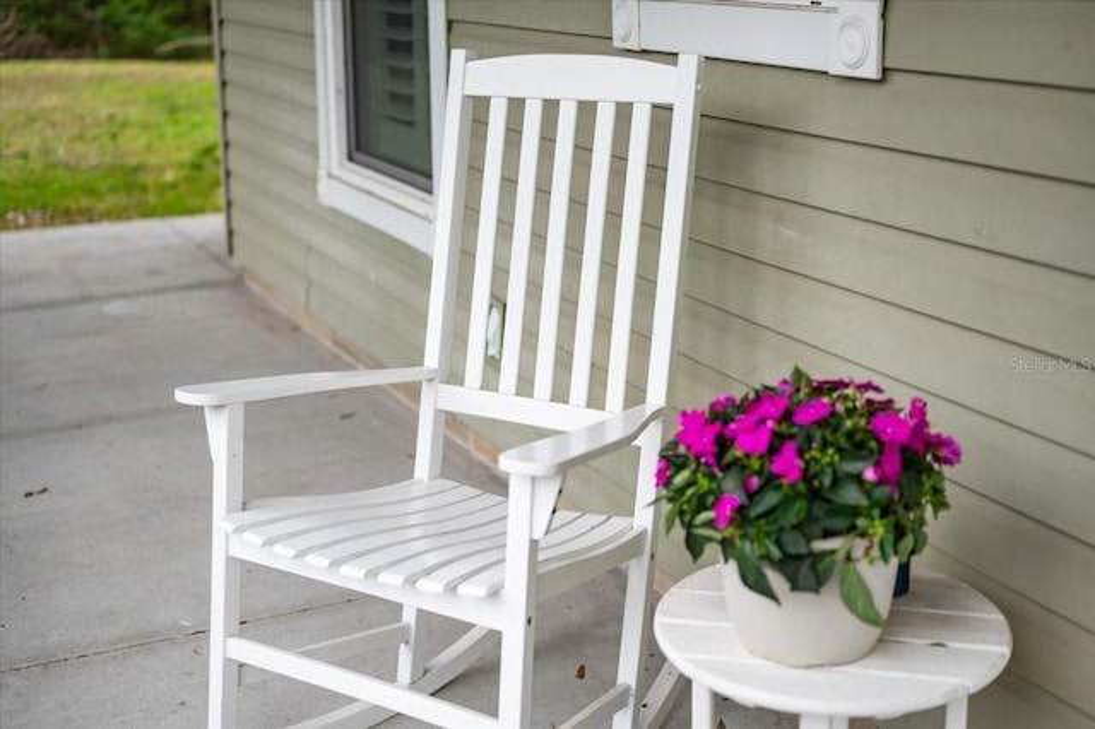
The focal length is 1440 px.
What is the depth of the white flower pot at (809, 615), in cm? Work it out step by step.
Endpoints: (725, 605), (893, 602)
True span: about 20.3 cm
Apparent span = sqrt((893 - 725)^2 + (605 - 602)^2) = 168 px
Depth = focal length * true span / apparent span = 1440 * 20.3 / 168 = 174.0 cm
